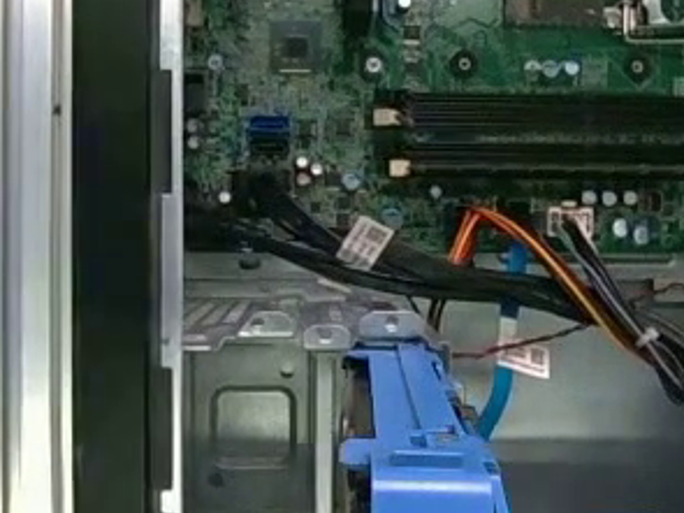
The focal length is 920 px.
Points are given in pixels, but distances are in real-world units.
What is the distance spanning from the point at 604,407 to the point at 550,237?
9.7 cm

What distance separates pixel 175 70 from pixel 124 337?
0.069 m

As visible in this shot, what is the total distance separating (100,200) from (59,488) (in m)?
0.219

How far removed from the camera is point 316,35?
1.265 feet

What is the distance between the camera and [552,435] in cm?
41.5

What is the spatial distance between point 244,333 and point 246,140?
15.3cm

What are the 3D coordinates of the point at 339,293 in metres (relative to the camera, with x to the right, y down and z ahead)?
(-0.001, 0.015, 0.378)

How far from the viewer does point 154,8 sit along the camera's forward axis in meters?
0.232

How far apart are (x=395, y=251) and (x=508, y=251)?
69 mm

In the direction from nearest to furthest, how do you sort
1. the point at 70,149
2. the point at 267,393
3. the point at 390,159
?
the point at 70,149, the point at 390,159, the point at 267,393

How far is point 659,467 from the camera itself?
1.367 feet

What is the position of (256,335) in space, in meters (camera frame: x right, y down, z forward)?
(-0.023, 0.021, 0.248)

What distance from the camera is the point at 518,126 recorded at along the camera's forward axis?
38.2cm

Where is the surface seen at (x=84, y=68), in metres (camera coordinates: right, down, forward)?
(-0.064, -0.047, 0.230)

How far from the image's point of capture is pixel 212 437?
40.4cm

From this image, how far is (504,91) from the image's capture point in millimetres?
390

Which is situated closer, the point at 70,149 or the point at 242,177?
the point at 70,149

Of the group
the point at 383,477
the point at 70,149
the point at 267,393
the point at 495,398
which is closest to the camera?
the point at 383,477

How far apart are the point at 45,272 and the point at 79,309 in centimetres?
18.6

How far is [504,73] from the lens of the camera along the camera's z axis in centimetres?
39.1

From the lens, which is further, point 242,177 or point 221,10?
point 221,10

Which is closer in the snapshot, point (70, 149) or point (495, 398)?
point (70, 149)

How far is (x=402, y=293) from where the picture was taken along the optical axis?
0.332m
